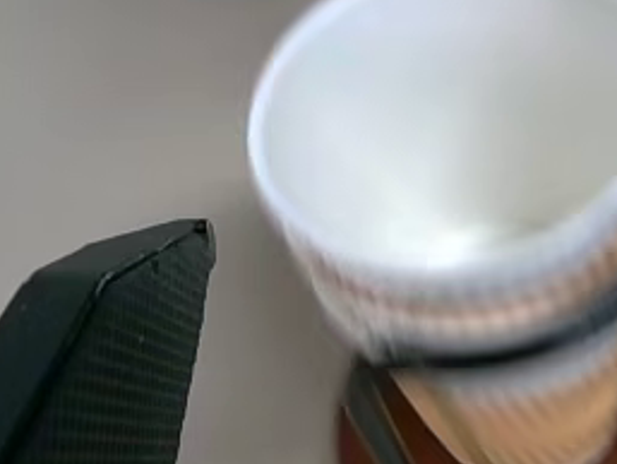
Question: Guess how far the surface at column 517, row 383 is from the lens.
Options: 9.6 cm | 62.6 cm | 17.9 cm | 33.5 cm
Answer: 17.9 cm

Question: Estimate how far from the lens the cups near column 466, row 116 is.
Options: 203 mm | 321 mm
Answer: 203 mm

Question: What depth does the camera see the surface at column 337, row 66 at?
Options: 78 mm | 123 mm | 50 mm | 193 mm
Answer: 193 mm

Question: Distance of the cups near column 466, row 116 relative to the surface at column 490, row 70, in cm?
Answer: 1.2 cm.

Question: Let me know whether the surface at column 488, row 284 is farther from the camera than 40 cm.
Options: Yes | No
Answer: No

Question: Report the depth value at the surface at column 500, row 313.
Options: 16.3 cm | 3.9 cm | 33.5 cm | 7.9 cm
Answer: 16.3 cm

